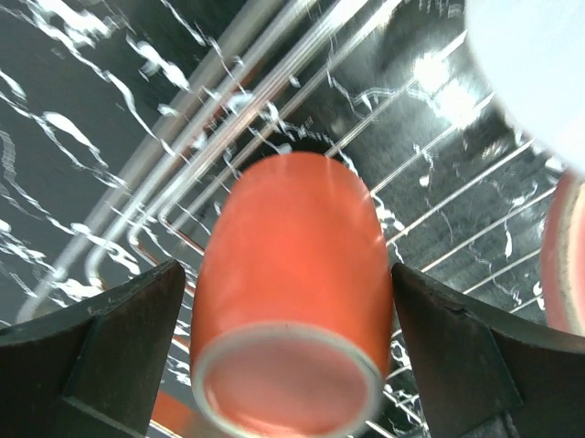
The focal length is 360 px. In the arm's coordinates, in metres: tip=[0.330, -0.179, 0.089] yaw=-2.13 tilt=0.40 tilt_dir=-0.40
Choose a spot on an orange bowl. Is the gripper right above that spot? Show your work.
Orange bowl: pixel (291, 324)
Where the gripper would land: (289, 268)
Offset right in the image ≈ 0.006 m
Offset up in the image ≈ 0.021 m (as if seen from straight overhead; perspective puts the point's pixel below the landing spot)
Image right, in the arm's axes = (cos(yaw), sin(yaw)) = (cos(-2.13), sin(-2.13)) = (-0.531, -0.848)
Image up, in the arm's axes = (-sin(yaw), cos(yaw)) = (0.848, -0.531)
Move = offset right · image right + offset up · image up = 0.006 · (-0.531, -0.848) + 0.021 · (0.848, -0.531) = (0.015, -0.016) m
New position = tip + move = (0.330, -0.179) + (0.015, -0.016) = (0.345, -0.195) m
Length of the move = √(0.015² + (-0.016)²) = 0.022 m
Lined up (within 0.02 m)? 0.022 ≥ 0.02, so no
